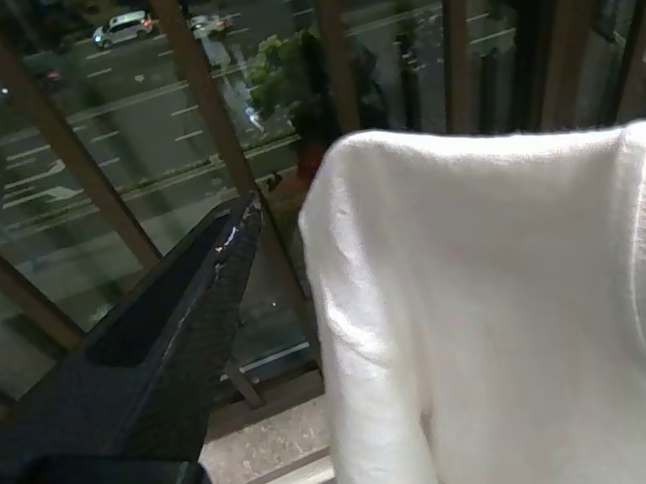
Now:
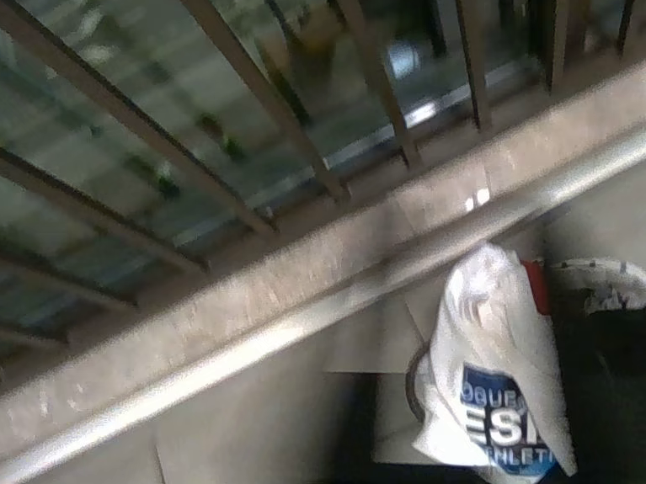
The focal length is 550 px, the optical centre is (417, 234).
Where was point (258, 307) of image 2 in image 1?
[241, 476]
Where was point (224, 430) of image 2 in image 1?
out of view
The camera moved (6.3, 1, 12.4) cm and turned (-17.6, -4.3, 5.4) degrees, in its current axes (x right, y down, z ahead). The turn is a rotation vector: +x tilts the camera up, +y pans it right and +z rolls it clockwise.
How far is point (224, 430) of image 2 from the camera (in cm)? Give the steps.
Match in image 1: out of view, so can't triangulate
Depth ≈ 110.3 cm
